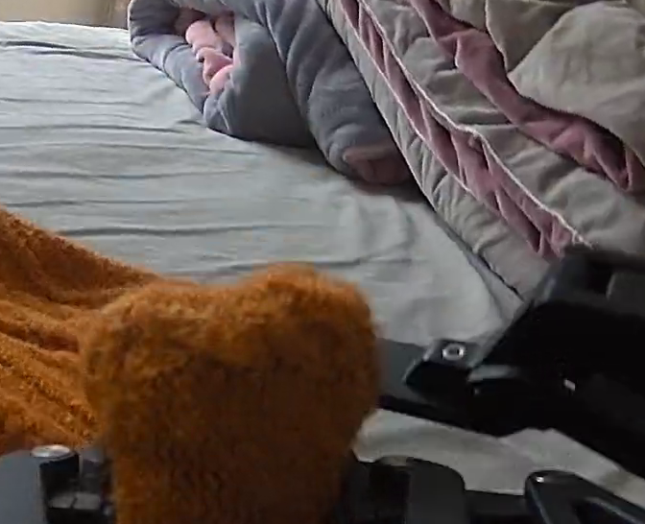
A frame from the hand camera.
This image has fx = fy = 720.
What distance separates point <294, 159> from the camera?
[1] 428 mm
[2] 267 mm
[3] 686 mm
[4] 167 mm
[3]
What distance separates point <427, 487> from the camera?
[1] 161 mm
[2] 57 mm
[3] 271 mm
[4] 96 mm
[4]
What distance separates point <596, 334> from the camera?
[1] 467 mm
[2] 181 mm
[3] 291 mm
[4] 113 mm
[4]
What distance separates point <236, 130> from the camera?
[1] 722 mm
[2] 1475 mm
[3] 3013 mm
[1]
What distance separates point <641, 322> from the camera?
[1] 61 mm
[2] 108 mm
[2]
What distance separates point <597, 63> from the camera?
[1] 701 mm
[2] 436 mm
[2]
